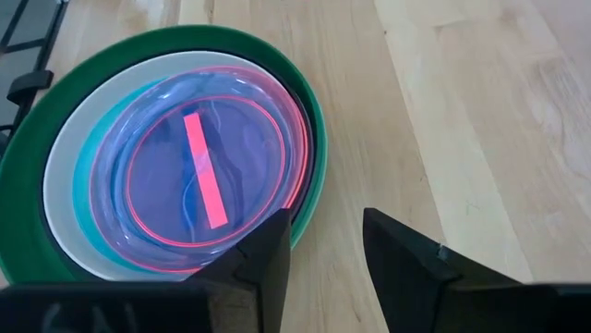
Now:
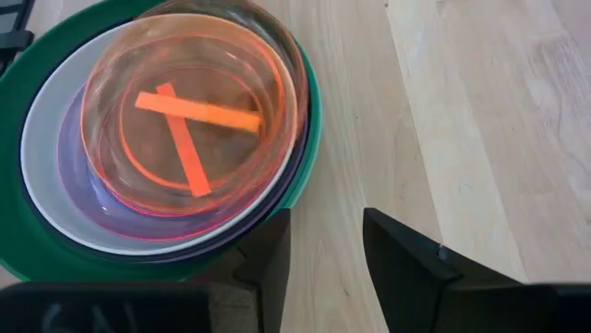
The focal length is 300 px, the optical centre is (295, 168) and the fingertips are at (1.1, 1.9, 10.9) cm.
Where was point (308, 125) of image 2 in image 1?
[314, 155]
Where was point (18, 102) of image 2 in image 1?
[40, 139]
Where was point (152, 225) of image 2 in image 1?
[166, 257]
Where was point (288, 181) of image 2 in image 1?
[297, 210]
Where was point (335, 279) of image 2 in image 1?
[347, 305]
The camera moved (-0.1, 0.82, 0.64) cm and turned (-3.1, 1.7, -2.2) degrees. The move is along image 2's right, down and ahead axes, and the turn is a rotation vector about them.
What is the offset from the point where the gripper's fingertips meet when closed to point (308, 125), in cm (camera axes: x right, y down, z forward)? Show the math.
In image 1: (314, 155)
Lens distortion: small
Without the rotation = (314, 155) rotated by (3.1, -1.7, 2.2) degrees = (306, 139)
Disparity in y = 139 − 125 = 14 px
Pixels from centre = 139 − 168 = -29 px
Depth = (focal length × move down − pixels from centre × move ahead) / disparity = (300 × 0.82 − (-29) × 0.64) / 14 = (246 − (-18.56)) / 14 = 264.56 / 14 = 18.9 cm
Right of the camera = (x − centre x) × depth / focal length = (308 − 295) × 18.9 / 300 = 0.8 cm
Down from the camera = (y − centre y) × depth / focal length = (125 − 168) × 18.9 / 300 = -2.7 cm
From the fingertips = (right, down, depth) − fingertips = (0.8, -2.7, 18.9) − (1.1, 1.9, 10.9) = (-0.3, -4.6, 8.0) cm
Would closing now pinch that exact spot? no
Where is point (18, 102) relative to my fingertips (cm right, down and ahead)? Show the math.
In image 1: (40, 139)
Lens distortion: small
Without the rotation = (40, 139) rotated by (3.1, -1.7, 2.2) degrees = (24, 111)
Disparity in y = 111 − 102 = 9 px, too small to triangulate
Estimated depth ≈ 22.5 cm
Right of the camera ≈ -21.1 cm
Down from the camera ≈ -5.0 cm
From the fingertips = (right, down, depth) − fingertips = (-21.1, -5.0, 22.5) − (1.1, 1.9, 10.9) = (-22.2, -6.9, 11.6) cm
Would closing now pinch that exact spot? no
